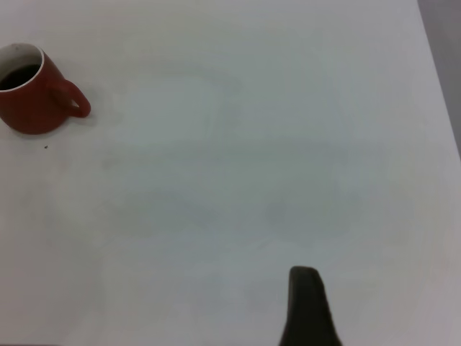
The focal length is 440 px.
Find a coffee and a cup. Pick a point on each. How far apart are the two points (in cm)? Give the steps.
Coffee: at (19, 76), depth ~ 56.4 cm
Cup: at (37, 96), depth ~ 52.3 cm
Gap in the image plane ~ 5.2 cm
Depth gap = 56.4 - 52.3 = 4.1 cm
Distance = sqrt(gap in the image plane**2 + depth gap**2) = sqrt(5.2**2 + 4.1**2) = 6.6 cm
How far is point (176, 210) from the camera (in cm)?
51.9
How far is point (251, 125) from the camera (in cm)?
57.7
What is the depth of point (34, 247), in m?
0.500
